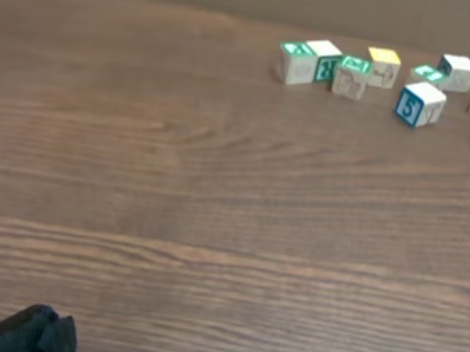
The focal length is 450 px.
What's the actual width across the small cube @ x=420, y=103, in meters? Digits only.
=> 0.041
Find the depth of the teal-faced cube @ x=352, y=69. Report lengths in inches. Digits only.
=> 17.1
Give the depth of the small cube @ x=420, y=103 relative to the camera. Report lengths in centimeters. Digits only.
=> 41.3
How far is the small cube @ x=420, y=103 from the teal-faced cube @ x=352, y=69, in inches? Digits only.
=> 2.8
